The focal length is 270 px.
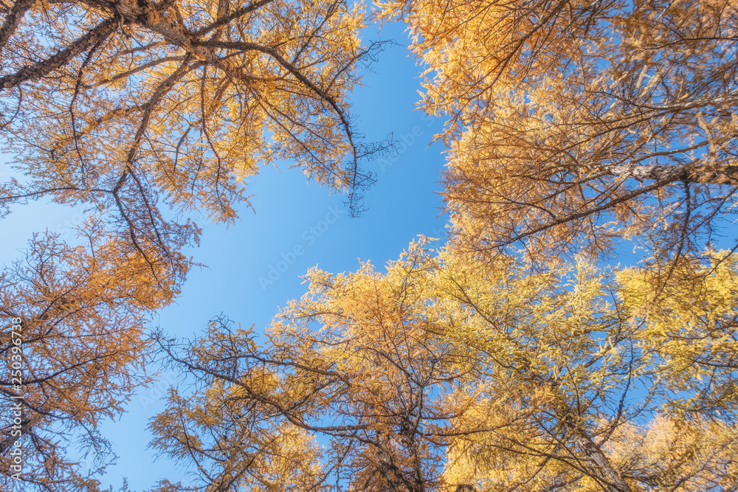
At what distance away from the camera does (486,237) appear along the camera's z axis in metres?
3.80

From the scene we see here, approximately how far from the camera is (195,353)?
10.5ft

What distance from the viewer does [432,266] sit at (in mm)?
5469

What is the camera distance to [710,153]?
1825mm

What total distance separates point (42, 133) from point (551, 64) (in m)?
6.58

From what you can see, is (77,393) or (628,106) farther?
(77,393)

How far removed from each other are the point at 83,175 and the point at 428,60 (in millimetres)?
5351

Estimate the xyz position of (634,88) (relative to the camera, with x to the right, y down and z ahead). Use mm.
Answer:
(2686, -1599, 2766)

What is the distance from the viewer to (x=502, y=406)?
12.9 feet

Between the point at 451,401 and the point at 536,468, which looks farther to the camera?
the point at 536,468

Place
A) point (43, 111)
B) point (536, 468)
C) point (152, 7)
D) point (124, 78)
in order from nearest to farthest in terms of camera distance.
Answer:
point (152, 7), point (43, 111), point (124, 78), point (536, 468)

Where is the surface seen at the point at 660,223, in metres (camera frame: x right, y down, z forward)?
(3.06, -0.23, 2.86)

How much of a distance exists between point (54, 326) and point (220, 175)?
3116 mm

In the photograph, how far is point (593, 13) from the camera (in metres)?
2.27

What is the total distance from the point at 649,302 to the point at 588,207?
1.30m

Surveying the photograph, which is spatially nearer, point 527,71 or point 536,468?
point 527,71

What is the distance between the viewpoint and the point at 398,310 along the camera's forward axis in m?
4.13

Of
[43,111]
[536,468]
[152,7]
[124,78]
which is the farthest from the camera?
[536,468]

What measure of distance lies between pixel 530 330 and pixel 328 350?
3.62 meters

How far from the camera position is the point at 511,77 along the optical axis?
3660 millimetres

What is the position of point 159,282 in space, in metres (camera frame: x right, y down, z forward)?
(-3.61, 0.62, 4.71)

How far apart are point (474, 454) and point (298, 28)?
6.10m

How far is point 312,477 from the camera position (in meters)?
4.23
